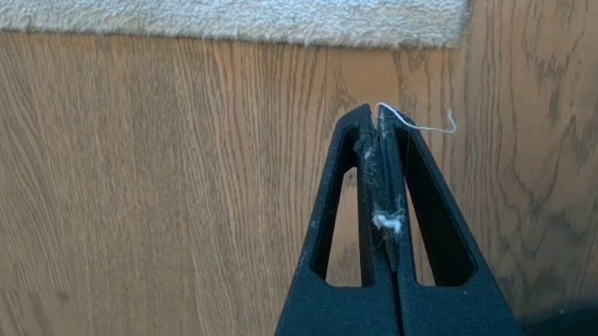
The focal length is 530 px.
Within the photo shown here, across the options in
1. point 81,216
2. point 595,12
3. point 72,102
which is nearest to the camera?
point 595,12

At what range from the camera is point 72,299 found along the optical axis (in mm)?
586

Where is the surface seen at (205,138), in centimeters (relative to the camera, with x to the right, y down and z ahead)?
(-8.3, -2.6, 47.9)

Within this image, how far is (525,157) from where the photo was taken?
461mm

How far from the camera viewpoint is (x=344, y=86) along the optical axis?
17.55 inches

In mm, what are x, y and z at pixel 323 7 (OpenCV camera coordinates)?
(18, -121, 396)

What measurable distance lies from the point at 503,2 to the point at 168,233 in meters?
0.372

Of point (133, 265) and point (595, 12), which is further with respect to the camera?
point (133, 265)

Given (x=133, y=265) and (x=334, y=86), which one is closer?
(x=334, y=86)

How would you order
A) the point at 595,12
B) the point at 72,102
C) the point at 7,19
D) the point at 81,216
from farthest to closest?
the point at 81,216
the point at 72,102
the point at 7,19
the point at 595,12

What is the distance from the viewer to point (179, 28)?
0.419 meters

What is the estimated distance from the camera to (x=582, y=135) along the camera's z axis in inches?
17.57

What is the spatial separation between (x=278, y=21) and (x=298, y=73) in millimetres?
54

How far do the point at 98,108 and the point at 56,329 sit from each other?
285 mm

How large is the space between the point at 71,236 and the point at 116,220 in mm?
54

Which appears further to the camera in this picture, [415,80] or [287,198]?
[287,198]

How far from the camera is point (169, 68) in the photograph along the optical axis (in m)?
0.450

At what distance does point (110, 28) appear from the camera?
42.9cm

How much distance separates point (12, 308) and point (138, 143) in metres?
0.271

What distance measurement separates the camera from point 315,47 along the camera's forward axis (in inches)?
17.00

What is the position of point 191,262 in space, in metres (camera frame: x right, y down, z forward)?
(-0.110, 0.096, 0.548)

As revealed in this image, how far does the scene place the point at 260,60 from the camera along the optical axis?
0.441 meters

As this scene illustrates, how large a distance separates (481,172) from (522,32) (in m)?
0.130
